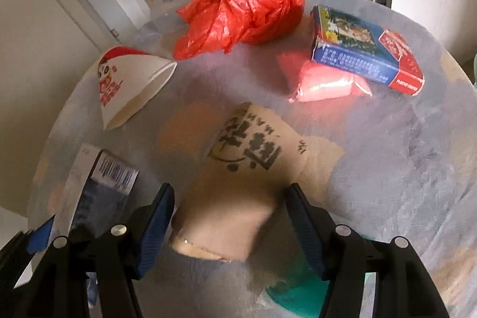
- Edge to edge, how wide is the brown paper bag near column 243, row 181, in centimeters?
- about 4 cm
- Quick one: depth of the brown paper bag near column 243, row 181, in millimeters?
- about 103 mm
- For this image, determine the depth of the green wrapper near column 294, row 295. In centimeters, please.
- about 8 cm
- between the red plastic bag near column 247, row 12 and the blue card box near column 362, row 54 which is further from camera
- the red plastic bag
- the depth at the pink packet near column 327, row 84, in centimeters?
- about 13 cm
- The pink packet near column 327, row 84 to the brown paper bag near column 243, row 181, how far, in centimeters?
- about 8 cm
